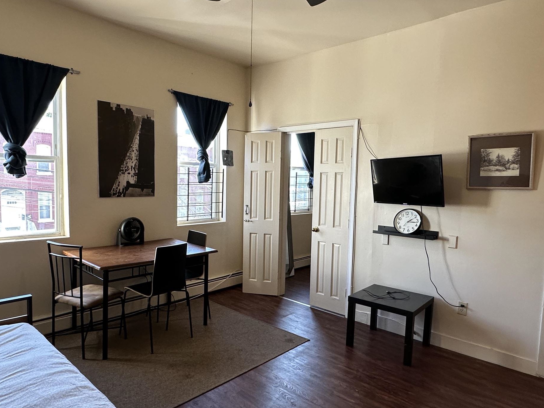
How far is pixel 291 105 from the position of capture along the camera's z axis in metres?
4.49

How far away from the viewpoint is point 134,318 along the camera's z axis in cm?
371

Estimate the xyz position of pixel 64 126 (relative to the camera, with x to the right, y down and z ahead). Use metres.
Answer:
(-2.03, -0.75, 3.19)

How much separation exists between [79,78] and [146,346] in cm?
265

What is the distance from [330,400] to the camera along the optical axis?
2452mm

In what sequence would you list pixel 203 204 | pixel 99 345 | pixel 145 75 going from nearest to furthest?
pixel 99 345, pixel 145 75, pixel 203 204

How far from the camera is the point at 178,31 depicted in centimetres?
369

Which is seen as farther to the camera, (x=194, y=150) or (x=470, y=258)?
(x=194, y=150)

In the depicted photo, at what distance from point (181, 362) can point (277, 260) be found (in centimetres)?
204

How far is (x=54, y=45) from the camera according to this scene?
307 cm

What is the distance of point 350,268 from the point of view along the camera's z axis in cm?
396

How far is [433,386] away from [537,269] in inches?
50.4

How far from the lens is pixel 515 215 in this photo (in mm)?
3064

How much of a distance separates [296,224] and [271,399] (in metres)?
4.01

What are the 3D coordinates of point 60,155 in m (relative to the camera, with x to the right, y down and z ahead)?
(-2.08, -0.47, 3.21)

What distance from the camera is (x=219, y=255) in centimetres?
475

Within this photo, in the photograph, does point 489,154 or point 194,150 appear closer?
point 489,154

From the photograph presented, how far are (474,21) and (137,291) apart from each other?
3886mm

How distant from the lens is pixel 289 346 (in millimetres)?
3222

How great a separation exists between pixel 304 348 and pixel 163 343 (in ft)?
4.31

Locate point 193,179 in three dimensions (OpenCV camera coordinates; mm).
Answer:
(-1051, -311, 4446)

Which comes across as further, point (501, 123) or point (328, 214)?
point (328, 214)

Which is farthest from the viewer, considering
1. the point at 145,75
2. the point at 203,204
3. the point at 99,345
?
the point at 203,204
